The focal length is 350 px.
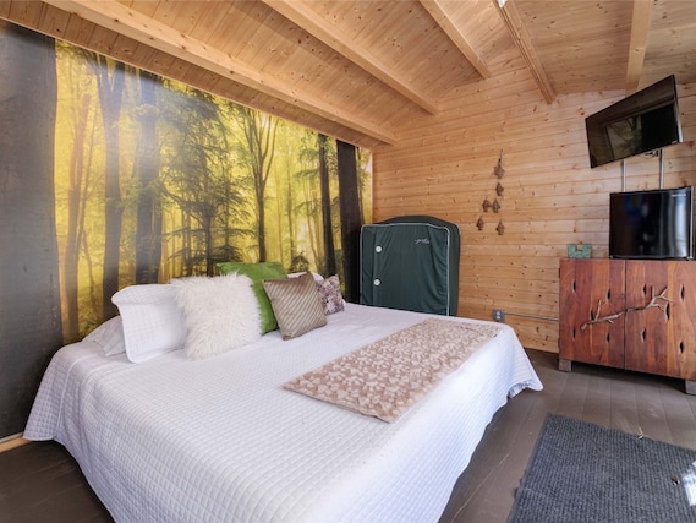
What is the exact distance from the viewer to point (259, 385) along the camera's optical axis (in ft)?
5.05

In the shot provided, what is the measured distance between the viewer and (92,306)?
2.15m

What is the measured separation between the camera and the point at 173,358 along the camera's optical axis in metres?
1.88

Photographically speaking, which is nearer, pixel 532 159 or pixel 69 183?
pixel 69 183

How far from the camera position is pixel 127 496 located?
1213 mm

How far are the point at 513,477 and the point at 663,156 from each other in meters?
2.90

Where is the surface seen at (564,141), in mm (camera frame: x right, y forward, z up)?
(2059, 3297, 1140)

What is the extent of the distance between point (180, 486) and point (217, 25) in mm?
2497

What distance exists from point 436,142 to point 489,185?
827 mm

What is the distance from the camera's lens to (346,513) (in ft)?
2.87

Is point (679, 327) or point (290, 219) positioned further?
point (290, 219)

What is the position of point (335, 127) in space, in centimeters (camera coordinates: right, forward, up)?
(-13, 383, 146)

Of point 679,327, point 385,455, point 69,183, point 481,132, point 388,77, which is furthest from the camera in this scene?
point 481,132

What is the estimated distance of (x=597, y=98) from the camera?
312cm

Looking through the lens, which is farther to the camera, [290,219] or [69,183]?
[290,219]

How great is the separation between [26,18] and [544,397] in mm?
3878

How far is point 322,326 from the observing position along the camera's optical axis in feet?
8.04

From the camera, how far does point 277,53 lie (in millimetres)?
2614

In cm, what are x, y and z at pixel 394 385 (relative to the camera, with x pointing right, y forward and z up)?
(20, 149, -53)

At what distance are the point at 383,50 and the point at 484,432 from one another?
294cm

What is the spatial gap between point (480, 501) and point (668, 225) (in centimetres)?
249

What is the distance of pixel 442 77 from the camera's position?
11.9ft

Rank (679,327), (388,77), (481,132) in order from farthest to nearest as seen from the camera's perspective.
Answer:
(481,132), (388,77), (679,327)
